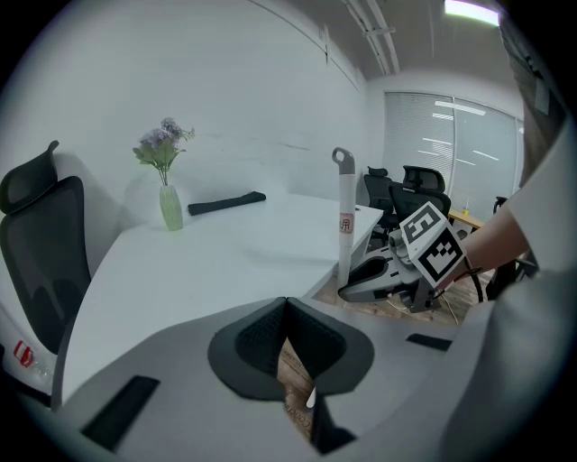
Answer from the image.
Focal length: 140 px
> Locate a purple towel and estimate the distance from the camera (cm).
I can't see the purple towel here.
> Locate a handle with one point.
(x=343, y=217)
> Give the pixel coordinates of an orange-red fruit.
I can't answer that: there isn't an orange-red fruit in the photo.
